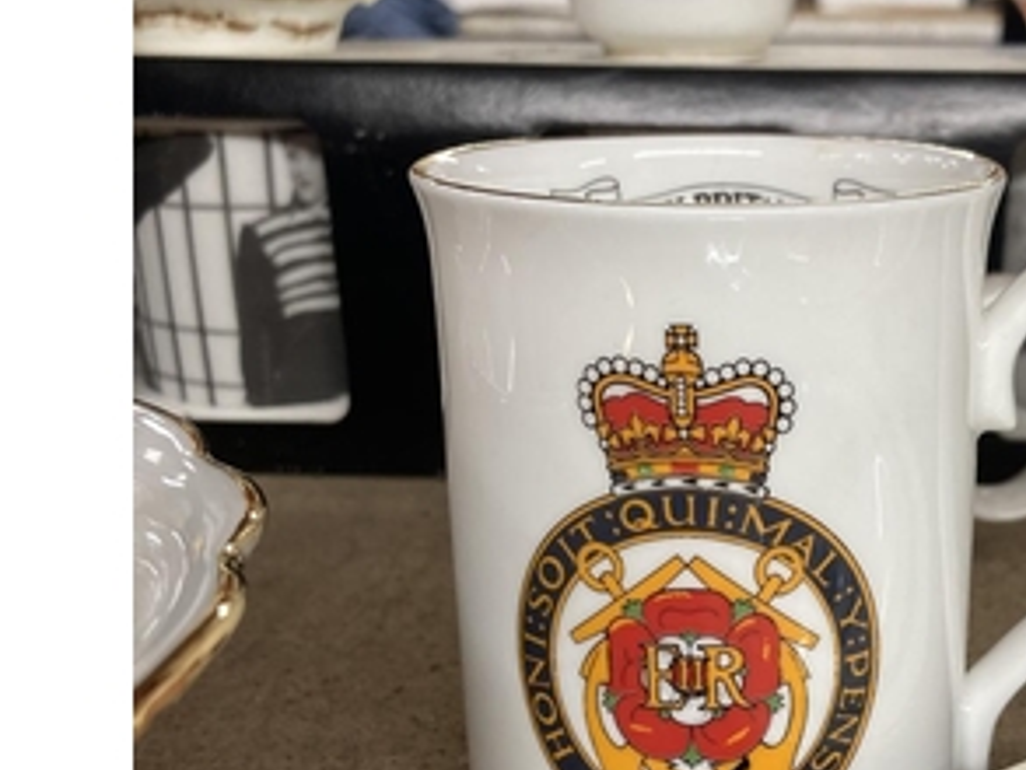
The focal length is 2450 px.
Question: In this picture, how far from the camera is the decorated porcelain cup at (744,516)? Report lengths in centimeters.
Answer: 31.7 cm from the camera.

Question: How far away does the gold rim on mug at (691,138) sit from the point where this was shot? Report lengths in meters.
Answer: 0.362 m.

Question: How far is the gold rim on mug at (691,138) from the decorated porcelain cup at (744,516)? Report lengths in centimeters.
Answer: About 7.2 cm, straight-line.

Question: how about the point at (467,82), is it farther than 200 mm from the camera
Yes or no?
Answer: Yes.

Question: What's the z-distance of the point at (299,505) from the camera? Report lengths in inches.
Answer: The point at (299,505) sits about 20.6 in away.

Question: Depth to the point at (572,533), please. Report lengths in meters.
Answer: Estimated at 0.321 m.

